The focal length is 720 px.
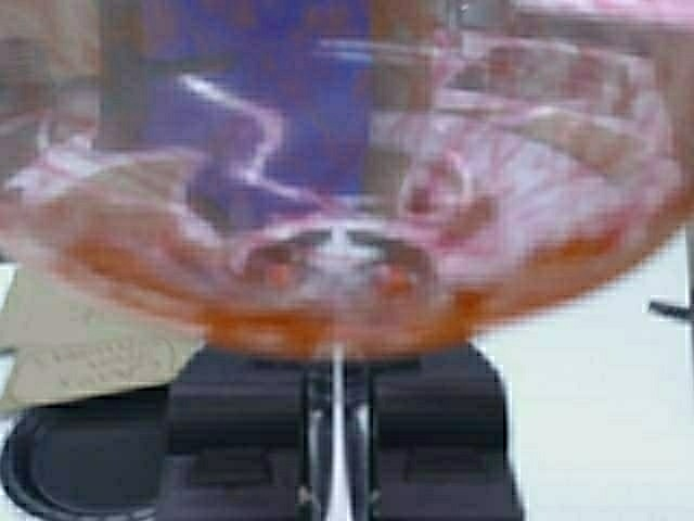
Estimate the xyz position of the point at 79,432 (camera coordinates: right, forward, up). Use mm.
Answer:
(-251, 668, -142)

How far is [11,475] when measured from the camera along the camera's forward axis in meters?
0.61

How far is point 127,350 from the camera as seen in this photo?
0.75 meters

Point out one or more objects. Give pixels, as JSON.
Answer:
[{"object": "wine glass", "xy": [347, 197]}]

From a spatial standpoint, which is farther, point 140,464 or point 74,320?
point 74,320

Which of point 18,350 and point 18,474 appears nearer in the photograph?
point 18,474

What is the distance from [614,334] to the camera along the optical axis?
780 mm

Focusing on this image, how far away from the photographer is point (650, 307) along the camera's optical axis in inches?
32.38

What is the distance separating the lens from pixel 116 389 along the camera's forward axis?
69.1cm

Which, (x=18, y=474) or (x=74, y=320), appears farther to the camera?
(x=74, y=320)

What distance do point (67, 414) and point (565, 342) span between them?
1.687 ft

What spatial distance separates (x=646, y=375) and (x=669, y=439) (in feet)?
0.30

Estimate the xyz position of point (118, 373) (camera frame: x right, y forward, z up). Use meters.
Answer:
(-0.229, 0.712, -0.092)

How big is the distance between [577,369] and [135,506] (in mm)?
443

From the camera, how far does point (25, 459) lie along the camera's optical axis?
63.3 cm

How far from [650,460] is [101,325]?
57.3 centimetres

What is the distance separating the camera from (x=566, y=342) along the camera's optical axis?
77.1 centimetres

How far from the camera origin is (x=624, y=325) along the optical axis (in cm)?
79.6
